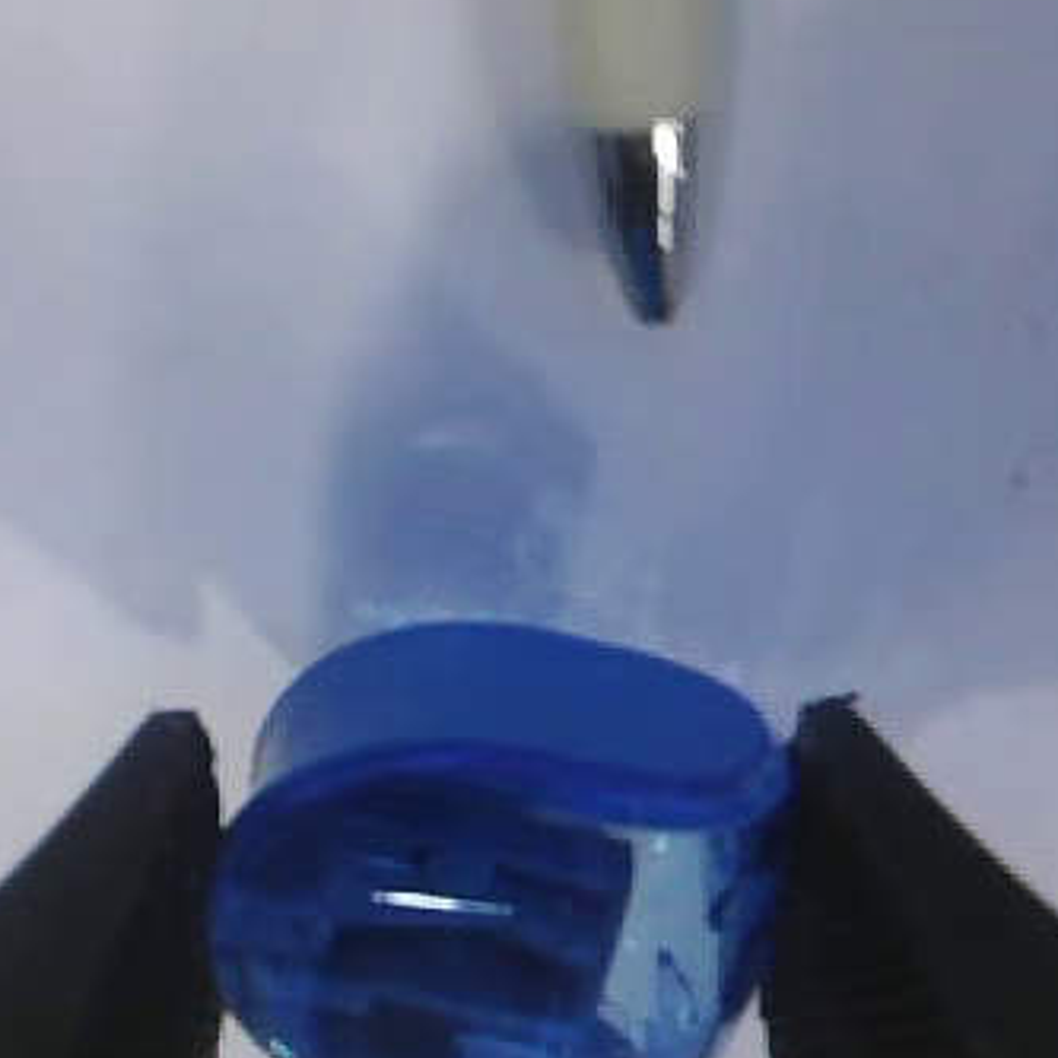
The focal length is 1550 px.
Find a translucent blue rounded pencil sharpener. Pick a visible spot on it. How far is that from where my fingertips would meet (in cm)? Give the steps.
Where the fingertips would meet: at (486, 748), depth ~ 12.1 cm
Translucent blue rounded pencil sharpener: at (500, 881), depth ~ 10.7 cm
Ahead = object depth - fingertip depth = 10.7 - 12.1 = -1.4 cm
Right of the fingertips ~ 0.1 cm
Down from the fingertips ~ 0.6 cm
Distance = sqrt(ahead**2 + right**2 + down**2) = sqrt((-1.4)**2 + 0.1**2 + 0.6**2) = 1.5 cm
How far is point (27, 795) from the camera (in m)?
0.15
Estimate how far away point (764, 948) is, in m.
0.11
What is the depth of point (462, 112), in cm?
11.9
